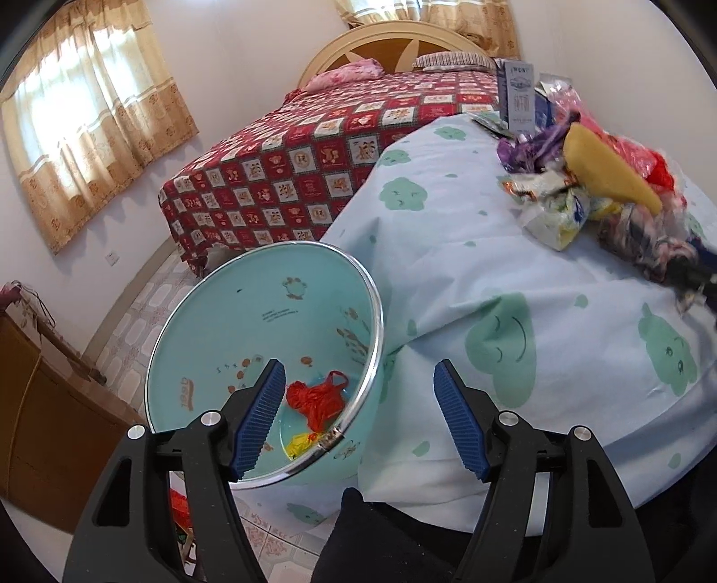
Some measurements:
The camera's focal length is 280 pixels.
Is the crumpled red bag at x=316, y=396 in excess of 800 millimeters from the lens? no
What's the distance to the red patterned cover at x=313, y=162 from the camera position? 717 millimeters
distance from camera to the pale teal trash bin at x=268, y=323? 325 millimeters
Distance of point x=245, y=237 from the lens? 1067 millimeters
For the log: distance between point x=469, y=374 and the pale teal trash bin at x=268, y=323? 250 millimeters
closer to camera: point x=306, y=466 or point x=517, y=151? point x=306, y=466
